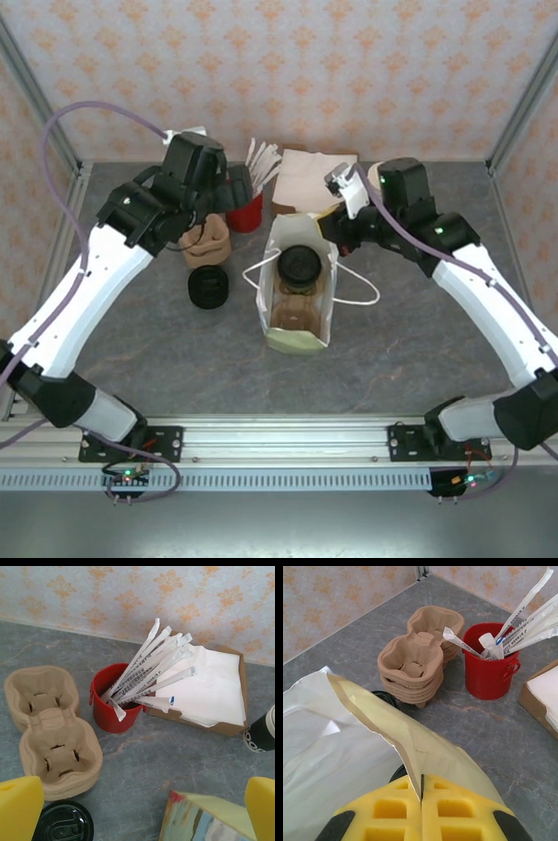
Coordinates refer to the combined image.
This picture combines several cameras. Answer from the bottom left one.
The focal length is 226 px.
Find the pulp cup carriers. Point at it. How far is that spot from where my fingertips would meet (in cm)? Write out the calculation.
Where the fingertips would meet: at (143, 787), depth: about 9.4 cm
Pulp cup carriers: at (52, 732), depth: about 33.7 cm
Forward = object depth - fingertip depth = 33.7 - 9.4 = 24.3 cm
Right of the fingertips: about -13.4 cm
Down from the fingertips: about 0.8 cm
Total distance = sqrt(forward^2 + right^2 + down^2) = sqrt(24.3^2 + (-13.4)^2 + 0.8^2) = 27.8 cm
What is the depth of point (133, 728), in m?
0.48
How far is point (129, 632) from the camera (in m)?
0.58
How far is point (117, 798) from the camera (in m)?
0.41
